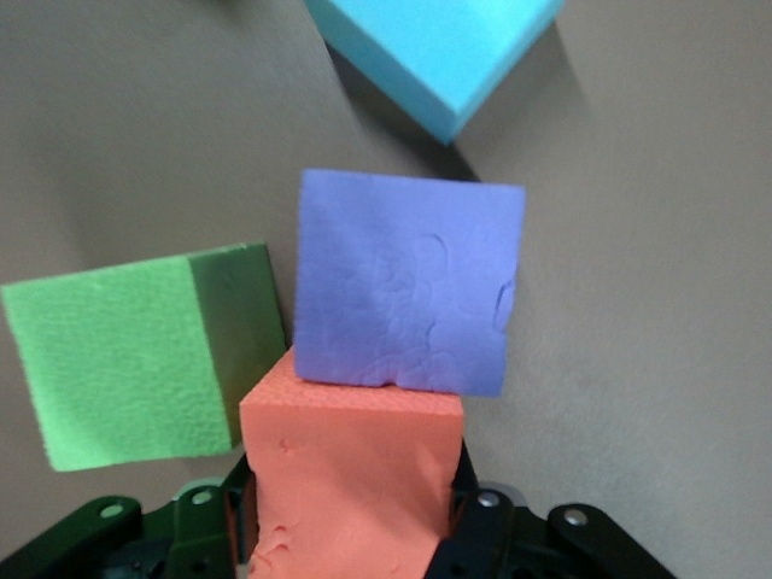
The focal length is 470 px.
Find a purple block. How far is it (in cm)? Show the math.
Position in the image: (408, 262)
Edges: (299, 274), (514, 291)
Size in pixels = sqrt((514 - 299)**2 + (291 - 274)**2) = 216 px
Physical size ~ 5.5 cm
Distance = focal length * physical size / size in pixels = 470 * 5.5 / 216 = 12.0 cm
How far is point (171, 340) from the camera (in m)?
0.128
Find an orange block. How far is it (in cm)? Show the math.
Position in the image: (355, 463)
Edges: (250, 464), (456, 464)
Size in pixels = 456 - 250 = 206 px
Physical size ~ 5.6 cm
Distance = focal length * physical size / size in pixels = 470 * 5.6 / 206 = 12.8 cm
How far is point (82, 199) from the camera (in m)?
0.188
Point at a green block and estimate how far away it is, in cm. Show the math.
Position in the image: (142, 355)
Edges: (133, 263), (167, 458)
Size in pixels = sqrt((167 - 133)**2 + (458 - 263)**2) = 198 px
Physical size ~ 5.7 cm
Distance = focal length * physical size / size in pixels = 470 * 5.7 / 198 = 13.5 cm
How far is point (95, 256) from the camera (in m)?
0.191
